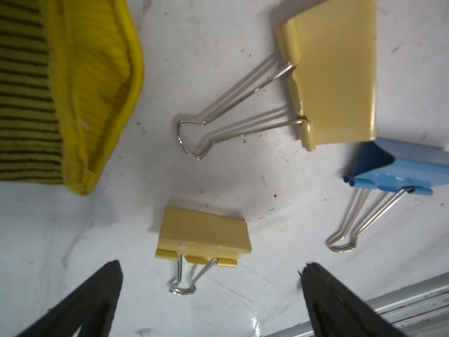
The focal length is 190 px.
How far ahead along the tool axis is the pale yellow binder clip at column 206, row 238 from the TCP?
About 0.013 metres
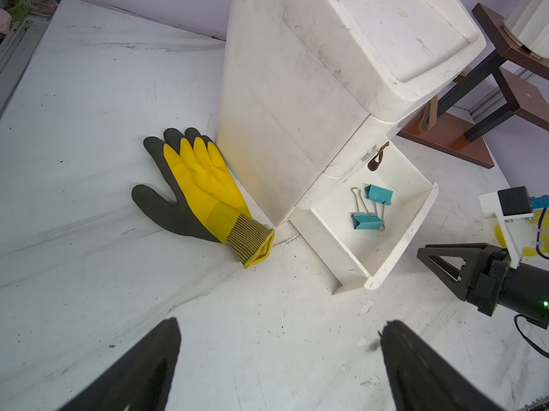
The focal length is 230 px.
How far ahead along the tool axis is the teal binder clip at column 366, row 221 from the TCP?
About 0.299 metres
